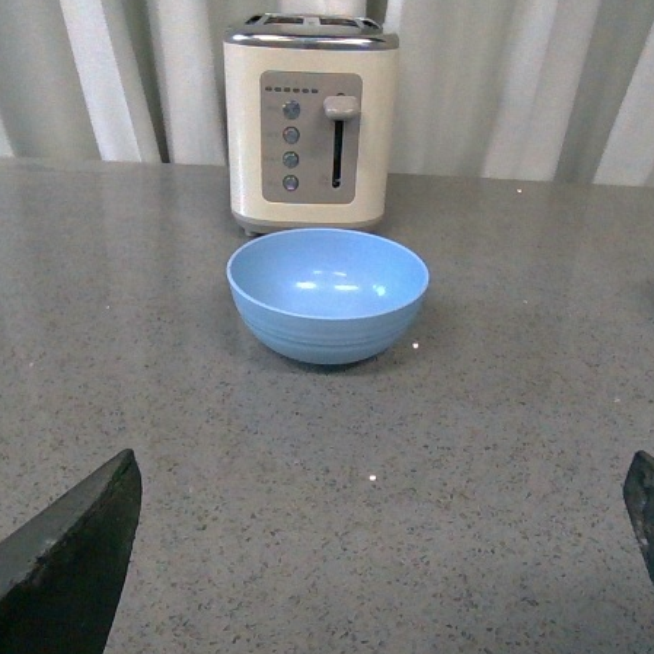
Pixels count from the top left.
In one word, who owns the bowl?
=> Unknown
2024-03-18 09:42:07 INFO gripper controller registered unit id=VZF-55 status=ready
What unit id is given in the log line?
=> The unit id in the log line is VZF-55.
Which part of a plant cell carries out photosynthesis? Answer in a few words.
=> The chloroplast
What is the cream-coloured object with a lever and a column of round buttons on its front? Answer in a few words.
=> A toaster
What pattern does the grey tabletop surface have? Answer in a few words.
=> Small dark speckles
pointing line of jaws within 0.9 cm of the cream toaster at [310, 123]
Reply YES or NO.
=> NO.
